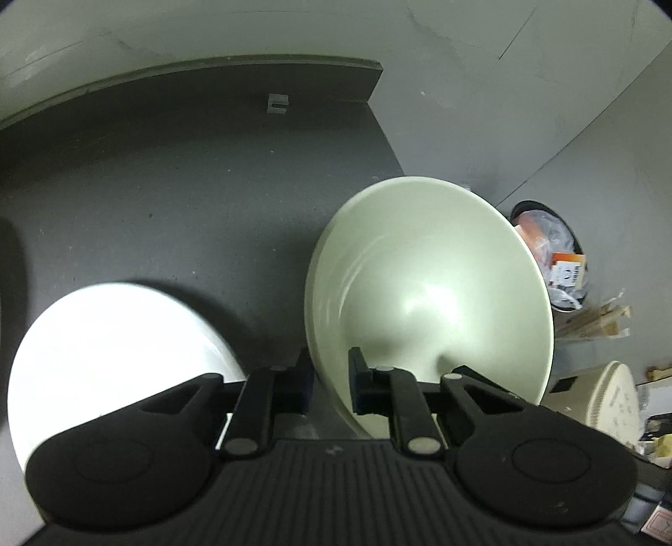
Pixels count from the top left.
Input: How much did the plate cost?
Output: The photo doesn't show the plate's price, so I can't tell.
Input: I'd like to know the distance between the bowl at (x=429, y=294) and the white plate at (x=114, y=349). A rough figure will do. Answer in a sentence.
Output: A string stretched from the bowl at (x=429, y=294) to the white plate at (x=114, y=349) would measure 190mm.
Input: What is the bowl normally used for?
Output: It is normally used for holding or serving food.
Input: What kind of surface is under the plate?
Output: It is a smooth, dark grey tabletop or counter.
